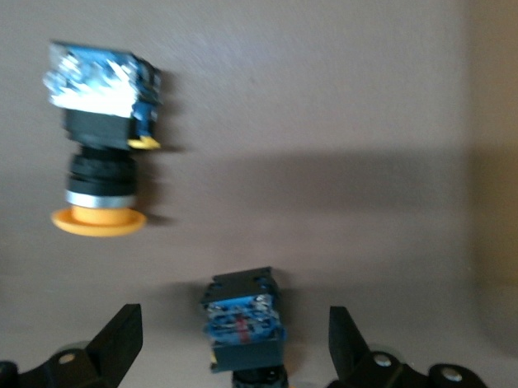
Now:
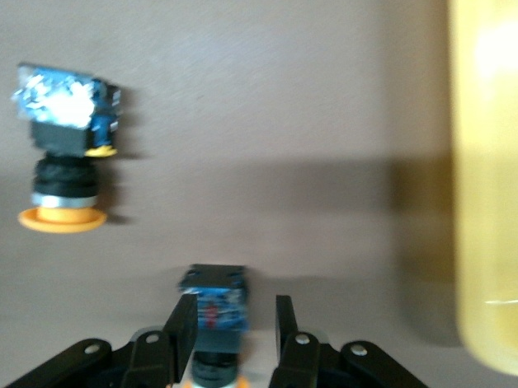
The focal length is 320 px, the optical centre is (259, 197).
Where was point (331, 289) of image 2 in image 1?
[396, 296]
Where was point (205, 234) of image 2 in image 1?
[255, 235]
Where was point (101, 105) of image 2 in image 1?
[141, 89]
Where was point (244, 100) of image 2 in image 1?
[302, 83]
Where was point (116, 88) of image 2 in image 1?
[157, 71]
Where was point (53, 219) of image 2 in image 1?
[89, 221]
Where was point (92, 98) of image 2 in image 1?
[135, 81]
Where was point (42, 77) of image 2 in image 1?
[79, 58]
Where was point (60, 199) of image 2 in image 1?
[96, 198]
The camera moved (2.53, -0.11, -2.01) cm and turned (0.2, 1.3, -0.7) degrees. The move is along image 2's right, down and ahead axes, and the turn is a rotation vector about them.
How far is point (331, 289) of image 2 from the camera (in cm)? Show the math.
Match in image 1: (396, 296)
Lens distortion: small
Corrected for the turn = (396, 296) rotated by (-0.2, -1.3, 0.7) degrees = (386, 298)
Disparity in x = 386 - 331 = 55 px
Pixels from centre = 386 - 259 = 127 px
Depth = (focal length * move right - pixels from centre * move ahead) / disparity = (320 * 2.53 - 127 * (-2.01)) / 55 = (809.6 - (-255.27)) / 55 = 1064.87 / 55 = 19.4 cm
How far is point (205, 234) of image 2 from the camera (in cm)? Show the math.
Match in image 1: (255, 235)
Lens distortion: small
Corrected for the turn = (255, 235) rotated by (-0.2, -1.3, 0.7) degrees = (247, 236)
Disparity in x = 247 - 205 = 42 px
Pixels from centre = 247 - 259 = -12 px
Depth = (focal length * move right - pixels from centre * move ahead) / disparity = (320 * 2.53 - (-12) * (-2.01)) / 42 = (809.6 - 24.12) / 42 = 785.48 / 42 = 18.7 cm
